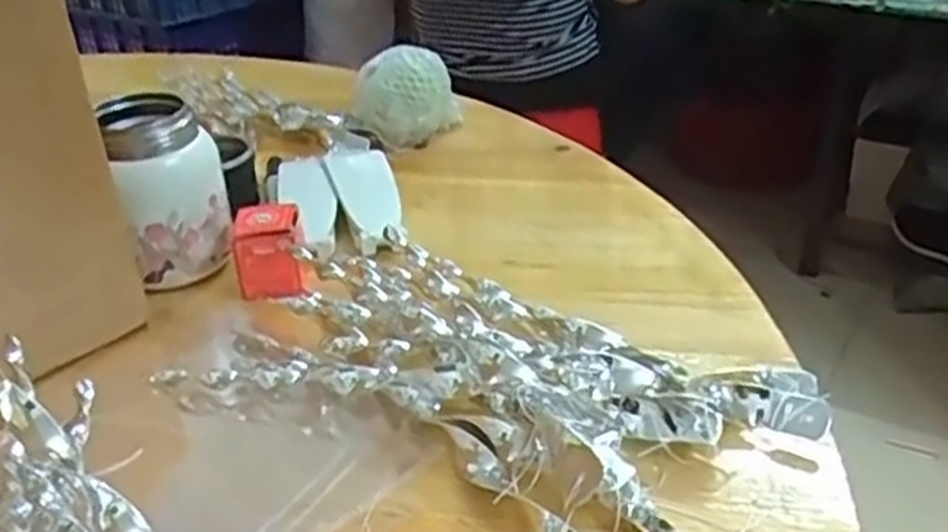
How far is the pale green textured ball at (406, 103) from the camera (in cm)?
85.5
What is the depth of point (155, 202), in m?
0.618
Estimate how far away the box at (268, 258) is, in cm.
64.9
